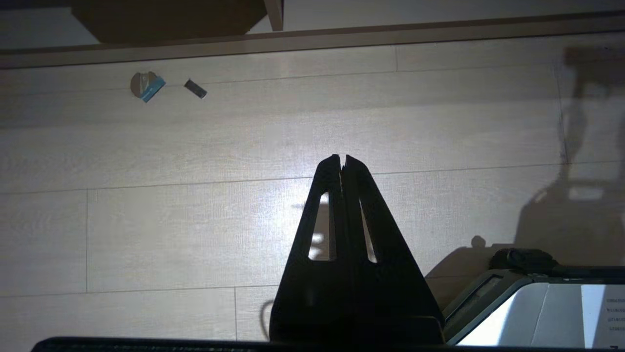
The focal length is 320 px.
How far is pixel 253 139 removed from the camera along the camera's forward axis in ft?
2.025

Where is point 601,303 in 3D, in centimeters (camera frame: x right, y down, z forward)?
(31.0, 13.5, 34.2)

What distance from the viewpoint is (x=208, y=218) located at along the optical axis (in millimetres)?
607

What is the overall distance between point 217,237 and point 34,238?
1.206 ft

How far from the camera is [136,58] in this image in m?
0.618

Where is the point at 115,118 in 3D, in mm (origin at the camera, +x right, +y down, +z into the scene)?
(-392, -120, 629)

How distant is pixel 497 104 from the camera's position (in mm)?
610

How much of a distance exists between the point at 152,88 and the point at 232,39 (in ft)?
0.641

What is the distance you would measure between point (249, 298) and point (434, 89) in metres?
0.531

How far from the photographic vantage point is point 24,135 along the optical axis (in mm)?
635

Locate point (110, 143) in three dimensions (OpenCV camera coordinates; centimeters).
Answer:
(-40.1, -6.9, 62.6)

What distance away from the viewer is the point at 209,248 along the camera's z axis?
1.976 feet

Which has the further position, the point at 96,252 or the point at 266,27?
the point at 96,252

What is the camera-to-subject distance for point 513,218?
59.4cm

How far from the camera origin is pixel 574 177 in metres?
0.596

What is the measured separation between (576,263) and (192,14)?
83.0cm

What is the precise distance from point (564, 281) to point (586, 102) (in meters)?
0.440

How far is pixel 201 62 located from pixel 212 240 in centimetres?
34.8

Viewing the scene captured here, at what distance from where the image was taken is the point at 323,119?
0.617 meters

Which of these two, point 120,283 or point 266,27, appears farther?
point 120,283
